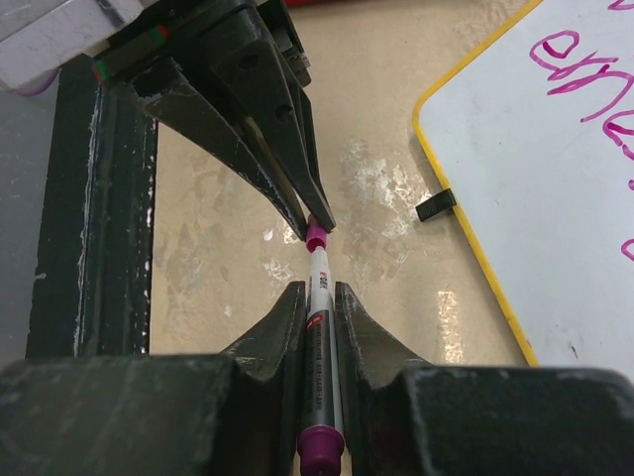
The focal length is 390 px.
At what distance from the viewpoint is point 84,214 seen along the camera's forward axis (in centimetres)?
35.5

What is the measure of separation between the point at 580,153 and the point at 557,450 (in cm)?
24.6

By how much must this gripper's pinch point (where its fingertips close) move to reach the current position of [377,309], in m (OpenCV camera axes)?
(0.042, 0.032, 0.149)

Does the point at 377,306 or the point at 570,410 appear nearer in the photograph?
the point at 570,410

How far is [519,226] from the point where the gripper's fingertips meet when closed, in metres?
0.165

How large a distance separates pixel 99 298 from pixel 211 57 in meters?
0.279

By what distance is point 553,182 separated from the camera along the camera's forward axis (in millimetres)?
236

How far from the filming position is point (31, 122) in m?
0.389

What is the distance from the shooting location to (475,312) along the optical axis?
285 millimetres

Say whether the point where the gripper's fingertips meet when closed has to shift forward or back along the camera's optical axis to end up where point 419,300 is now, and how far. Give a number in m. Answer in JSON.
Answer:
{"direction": "forward", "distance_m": 0.145}

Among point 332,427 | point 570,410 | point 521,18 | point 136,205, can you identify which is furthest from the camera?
point 136,205

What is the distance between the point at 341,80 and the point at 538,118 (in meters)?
0.173

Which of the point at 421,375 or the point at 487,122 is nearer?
the point at 421,375

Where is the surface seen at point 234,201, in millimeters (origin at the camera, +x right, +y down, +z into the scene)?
(-79, -37, 339)

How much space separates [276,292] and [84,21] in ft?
0.811

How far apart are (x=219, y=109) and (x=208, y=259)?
0.195m

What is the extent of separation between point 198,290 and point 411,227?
0.183 m

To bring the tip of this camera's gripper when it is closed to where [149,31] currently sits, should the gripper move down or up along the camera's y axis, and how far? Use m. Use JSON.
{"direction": "up", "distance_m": 0.090}

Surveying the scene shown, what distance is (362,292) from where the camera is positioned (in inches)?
11.94

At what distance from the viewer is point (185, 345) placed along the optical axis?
1.049 ft

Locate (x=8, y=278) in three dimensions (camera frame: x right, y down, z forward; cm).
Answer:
(-29.1, 3.1, 35.4)

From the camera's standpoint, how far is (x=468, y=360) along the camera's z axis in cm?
27.9

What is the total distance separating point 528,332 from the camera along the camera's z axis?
0.250 m

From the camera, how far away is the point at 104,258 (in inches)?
13.53

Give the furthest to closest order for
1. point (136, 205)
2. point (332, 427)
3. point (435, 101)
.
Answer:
point (136, 205), point (435, 101), point (332, 427)

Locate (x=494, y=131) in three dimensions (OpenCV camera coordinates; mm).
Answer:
(114, -75, 259)

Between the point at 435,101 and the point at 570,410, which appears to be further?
the point at 435,101
